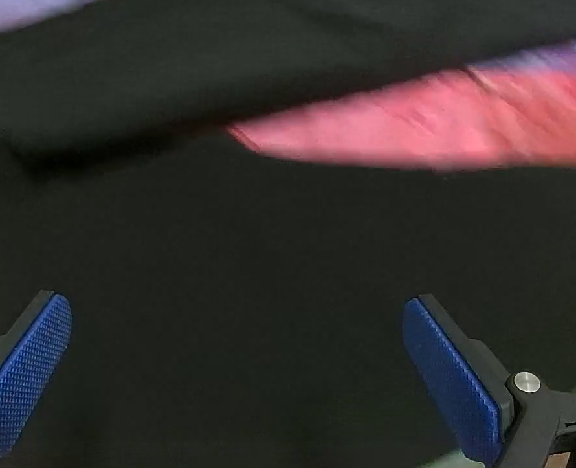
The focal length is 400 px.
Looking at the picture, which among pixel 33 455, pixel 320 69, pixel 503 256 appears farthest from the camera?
pixel 320 69

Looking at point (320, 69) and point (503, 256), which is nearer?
point (503, 256)

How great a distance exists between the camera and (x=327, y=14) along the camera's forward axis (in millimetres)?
289

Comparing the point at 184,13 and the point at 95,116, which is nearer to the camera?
the point at 95,116

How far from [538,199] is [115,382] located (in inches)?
11.34

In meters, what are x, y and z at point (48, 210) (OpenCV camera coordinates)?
(-0.143, -0.011, 0.211)

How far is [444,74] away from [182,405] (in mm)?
303

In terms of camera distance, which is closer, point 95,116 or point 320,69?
point 95,116

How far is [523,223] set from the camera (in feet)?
0.77

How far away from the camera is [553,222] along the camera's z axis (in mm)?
236

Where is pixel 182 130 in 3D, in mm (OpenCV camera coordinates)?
(-66, -65, 242)

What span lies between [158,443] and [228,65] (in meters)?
0.23

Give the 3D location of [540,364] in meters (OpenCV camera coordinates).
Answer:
(0.155, 0.083, 0.200)

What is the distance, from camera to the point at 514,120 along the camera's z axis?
0.28m

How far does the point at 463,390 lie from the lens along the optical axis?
79 millimetres

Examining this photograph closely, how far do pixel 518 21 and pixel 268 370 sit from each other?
1.197 ft

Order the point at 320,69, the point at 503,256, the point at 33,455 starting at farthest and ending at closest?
the point at 320,69
the point at 503,256
the point at 33,455

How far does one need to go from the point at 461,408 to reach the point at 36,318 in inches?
4.02

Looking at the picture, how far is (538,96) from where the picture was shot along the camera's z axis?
0.976ft

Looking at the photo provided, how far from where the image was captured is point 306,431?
186 millimetres

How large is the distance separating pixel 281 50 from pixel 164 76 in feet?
0.28

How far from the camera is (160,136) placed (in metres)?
0.24

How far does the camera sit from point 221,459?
0.18 meters
